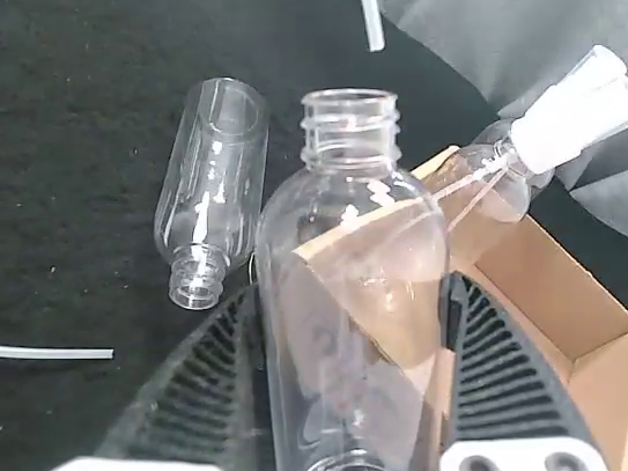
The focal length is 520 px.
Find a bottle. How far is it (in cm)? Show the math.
Pixel: (353, 249)
Edges: (261, 300), (440, 300)
Apparent size = 440 - 261 = 179 px
Actual size ≈ 4.0 cm
Distance from the camera = focal length · actual size / apparent size = 520 · 4.0 / 179 = 11.6 cm
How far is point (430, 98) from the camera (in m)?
0.438
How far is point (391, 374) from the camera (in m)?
0.113
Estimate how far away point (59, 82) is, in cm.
24.9
